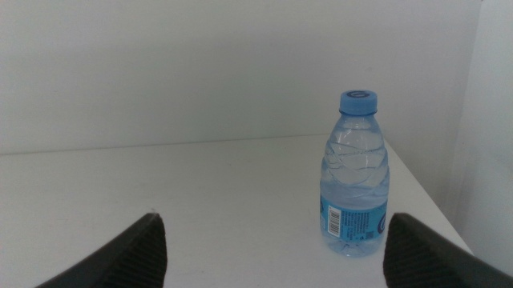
Input: Tell me if the bottle @ (355, 173) would slide into a 4.2 in opening without touching the sides. Answer yes or no.
Output: Yes.
Input: If you measured the bottle @ (355, 173) with a tape, what would you get along its longest side, in inches?
Output: 6.5 in.
